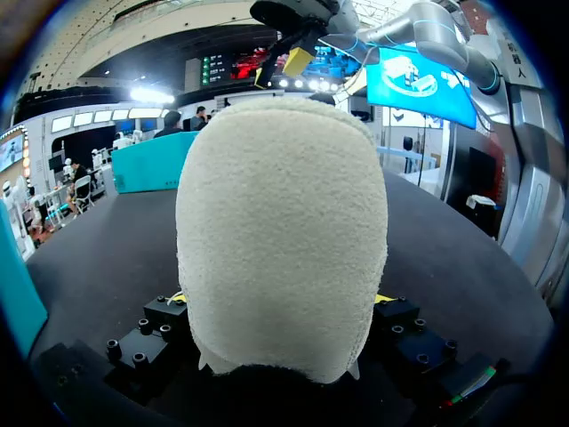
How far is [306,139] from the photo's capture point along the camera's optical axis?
4.1cm

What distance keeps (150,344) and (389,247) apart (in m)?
0.230

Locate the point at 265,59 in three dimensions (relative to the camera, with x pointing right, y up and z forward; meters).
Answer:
(-0.030, 0.271, 0.235)

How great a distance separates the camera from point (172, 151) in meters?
0.371

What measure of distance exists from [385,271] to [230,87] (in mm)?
6738

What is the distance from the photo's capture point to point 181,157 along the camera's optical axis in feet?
1.247

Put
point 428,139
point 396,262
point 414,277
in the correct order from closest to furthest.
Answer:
point 414,277, point 396,262, point 428,139

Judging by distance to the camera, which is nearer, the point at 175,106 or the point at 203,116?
the point at 203,116

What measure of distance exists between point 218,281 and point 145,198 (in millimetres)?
448

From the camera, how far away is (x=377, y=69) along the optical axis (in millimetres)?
1054

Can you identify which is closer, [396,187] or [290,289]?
[290,289]

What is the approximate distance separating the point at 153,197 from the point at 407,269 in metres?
0.495

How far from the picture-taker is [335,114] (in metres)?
0.044

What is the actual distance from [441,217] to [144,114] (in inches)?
266.58

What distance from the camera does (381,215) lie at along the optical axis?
0.046 metres

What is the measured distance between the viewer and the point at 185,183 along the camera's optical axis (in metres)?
0.048

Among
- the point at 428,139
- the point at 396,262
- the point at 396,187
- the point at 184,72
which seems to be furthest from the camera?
the point at 184,72

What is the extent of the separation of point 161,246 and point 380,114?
5113mm

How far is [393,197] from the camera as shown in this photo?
1.165 ft

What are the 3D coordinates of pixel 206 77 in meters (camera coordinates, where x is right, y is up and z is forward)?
(-2.465, 4.537, 4.477)

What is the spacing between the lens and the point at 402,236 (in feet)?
0.709

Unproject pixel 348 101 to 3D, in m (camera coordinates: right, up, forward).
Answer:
(1.971, 3.457, 4.588)

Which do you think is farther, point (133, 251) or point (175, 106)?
point (175, 106)
